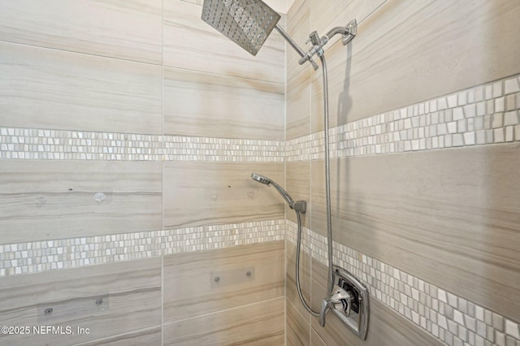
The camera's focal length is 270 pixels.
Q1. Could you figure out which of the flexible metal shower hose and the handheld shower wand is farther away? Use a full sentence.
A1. Of the flexible metal shower hose and the handheld shower wand, the one with the larger depth is the handheld shower wand.

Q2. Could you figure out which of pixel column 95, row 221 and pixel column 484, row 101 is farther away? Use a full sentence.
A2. Of pixel column 95, row 221 and pixel column 484, row 101, the one with the larger depth is pixel column 95, row 221.

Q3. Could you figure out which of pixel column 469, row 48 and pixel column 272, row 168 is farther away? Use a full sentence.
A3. Of pixel column 469, row 48 and pixel column 272, row 168, the one with the larger depth is pixel column 272, row 168.

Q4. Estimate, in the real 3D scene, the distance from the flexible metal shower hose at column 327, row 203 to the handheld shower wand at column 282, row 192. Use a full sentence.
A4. Measured in 3D, the distance from the flexible metal shower hose at column 327, row 203 to the handheld shower wand at column 282, row 192 is 8.2 inches.

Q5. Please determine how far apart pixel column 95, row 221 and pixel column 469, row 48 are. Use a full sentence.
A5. The real-world distance between pixel column 95, row 221 and pixel column 469, row 48 is approximately 38.5 inches.

